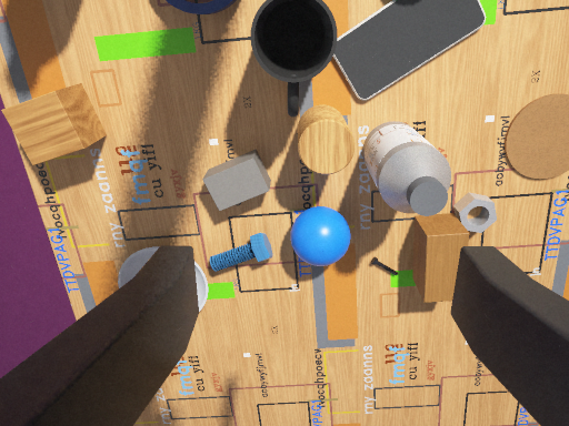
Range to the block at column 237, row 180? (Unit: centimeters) roughly 46.8 centimeters
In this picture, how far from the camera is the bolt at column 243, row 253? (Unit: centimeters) roughly 51.8 centimeters
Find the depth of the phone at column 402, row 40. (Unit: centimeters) roughly 43.7 centimeters
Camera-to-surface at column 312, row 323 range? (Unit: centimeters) roughly 58.4 centimeters
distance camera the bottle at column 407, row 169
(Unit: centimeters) roughly 37.3 centimeters
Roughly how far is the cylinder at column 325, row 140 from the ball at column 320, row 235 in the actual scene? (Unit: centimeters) roughly 10.6 centimeters
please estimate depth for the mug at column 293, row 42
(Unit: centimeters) roughly 44.3 centimeters
